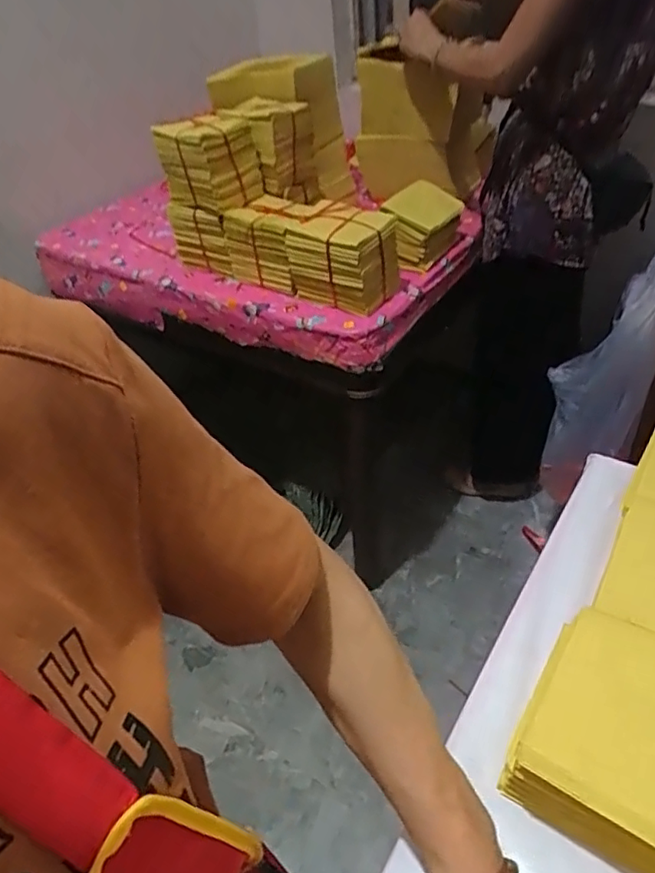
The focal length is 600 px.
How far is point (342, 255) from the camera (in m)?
1.014
